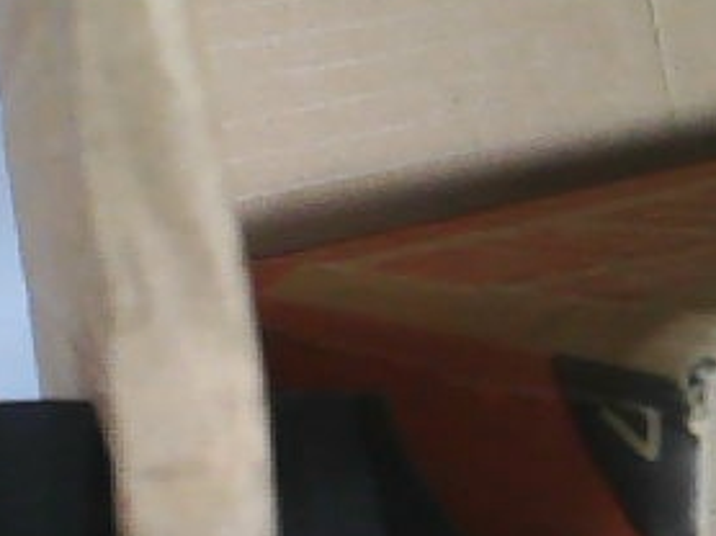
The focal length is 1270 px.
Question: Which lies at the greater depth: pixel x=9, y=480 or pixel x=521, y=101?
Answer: pixel x=521, y=101

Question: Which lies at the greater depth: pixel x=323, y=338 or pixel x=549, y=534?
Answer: pixel x=323, y=338

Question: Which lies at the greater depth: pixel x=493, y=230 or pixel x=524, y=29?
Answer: pixel x=524, y=29

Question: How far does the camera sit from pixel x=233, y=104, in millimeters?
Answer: 274 millimetres

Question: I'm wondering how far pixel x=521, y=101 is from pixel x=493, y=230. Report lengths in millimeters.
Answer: 51 millimetres

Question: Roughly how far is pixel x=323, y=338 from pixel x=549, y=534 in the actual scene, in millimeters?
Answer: 67 millimetres

